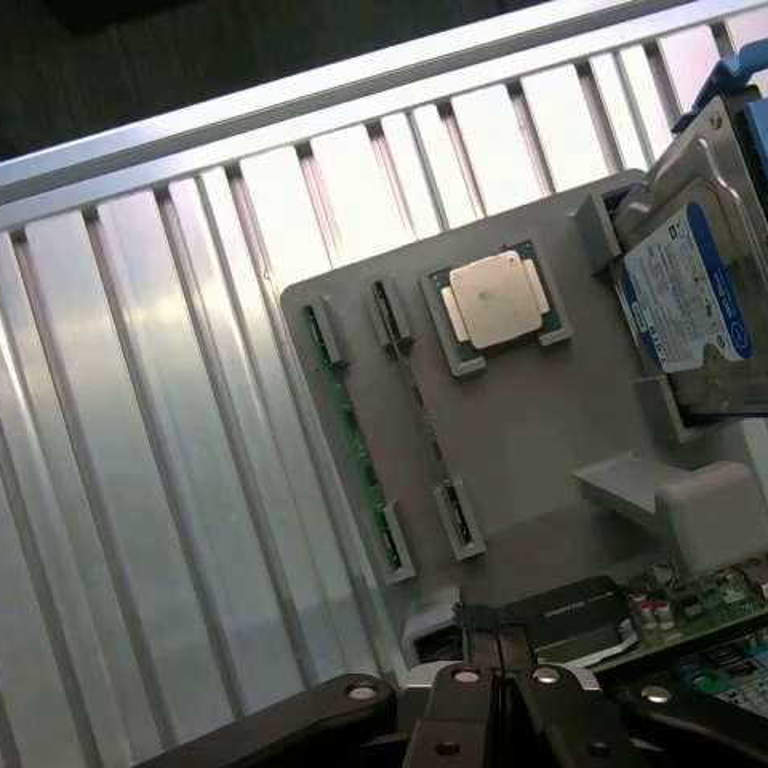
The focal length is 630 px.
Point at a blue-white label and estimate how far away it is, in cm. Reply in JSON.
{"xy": [712, 306], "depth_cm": 23.1}
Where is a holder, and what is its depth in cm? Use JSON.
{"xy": [560, 431], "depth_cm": 33.0}
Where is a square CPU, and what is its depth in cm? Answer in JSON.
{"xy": [496, 306], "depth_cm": 31.7}
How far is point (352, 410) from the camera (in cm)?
32.2
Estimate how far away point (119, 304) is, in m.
0.334
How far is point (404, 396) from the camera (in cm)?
32.8
